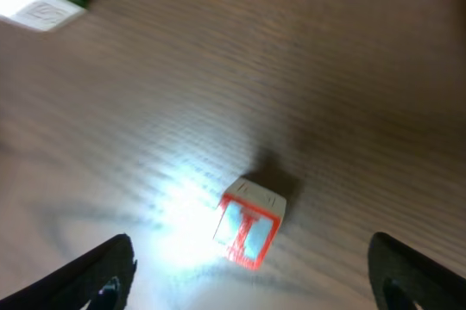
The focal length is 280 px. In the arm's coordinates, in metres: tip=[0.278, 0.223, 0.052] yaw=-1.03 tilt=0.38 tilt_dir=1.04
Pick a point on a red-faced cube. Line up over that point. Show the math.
Red-faced cube: pixel (252, 206)
Where the gripper would land: (260, 225)
Gap right in the picture ~ -0.004 m
Gap up in the picture ~ 0.008 m
Picture right, in the arm's axes = (cos(yaw), sin(yaw)) = (cos(-1.03), sin(-1.03)) = (0.515, -0.857)
Picture up, in the arm's axes = (-sin(yaw), cos(yaw)) = (0.857, 0.515)
Move = gap right * picture right + gap up * picture up = -0.004 * (0.515, -0.857) + 0.008 * (0.857, 0.515) = (0.005, 0.008) m
Target = tip + move = (0.278, 0.223) + (0.005, 0.008) = (0.283, 0.231) m
Distance to move = sqrt(0.005**2 + 0.008**2) = 0.009 m
Already lined up (within 0.02 m)? 0.009 < 0.02, so yes
